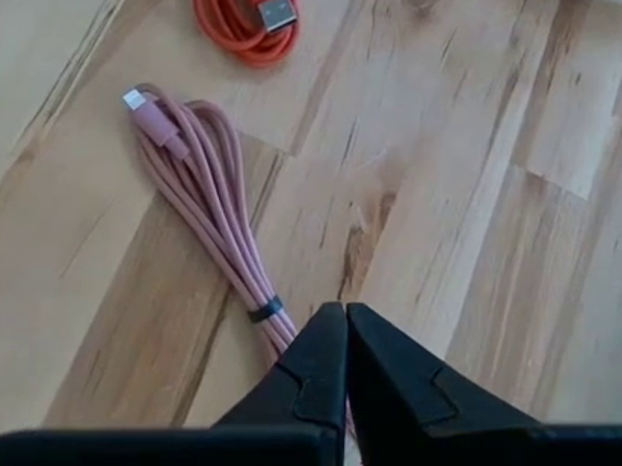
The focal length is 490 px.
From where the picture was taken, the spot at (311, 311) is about 0.192 metres away.
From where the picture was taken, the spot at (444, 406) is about 0.062 metres away.
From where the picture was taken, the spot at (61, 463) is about 0.034 metres away.
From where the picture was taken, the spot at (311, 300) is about 0.193 metres away.
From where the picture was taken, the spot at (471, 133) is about 0.221 metres away.
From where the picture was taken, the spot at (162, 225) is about 0.184 metres away.
